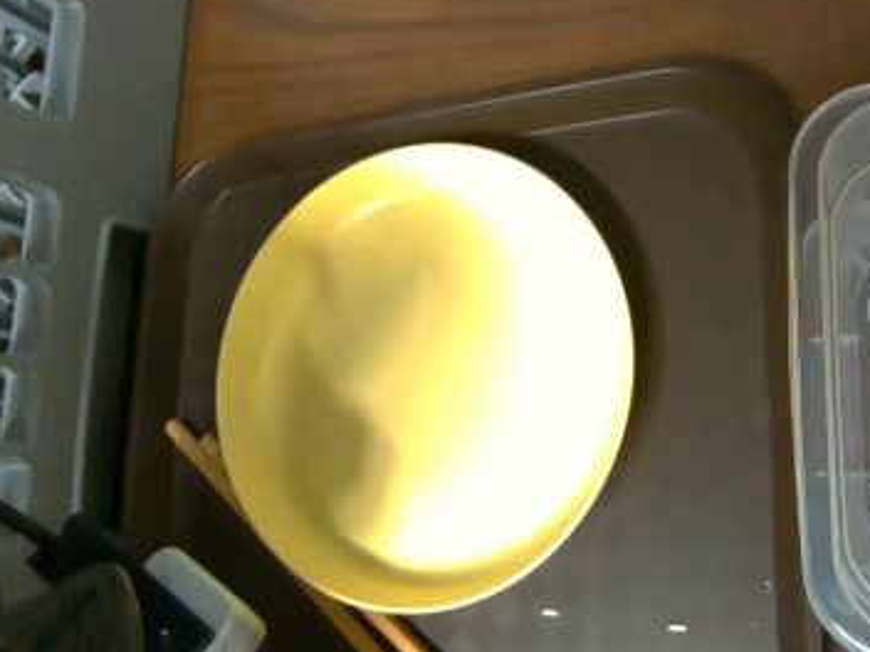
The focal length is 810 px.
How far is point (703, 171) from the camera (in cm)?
30.5
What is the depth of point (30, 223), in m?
0.35
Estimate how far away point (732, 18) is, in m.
0.31
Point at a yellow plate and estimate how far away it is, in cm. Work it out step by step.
Pixel: (428, 356)
Edge pixels: (425, 146), (425, 611)
Apparent span = 611 - 146 = 465 px
Actual span: about 18.6 cm
Distance = focal length * actual span / apparent span = 810 * 18.6 / 465 = 32.4 cm
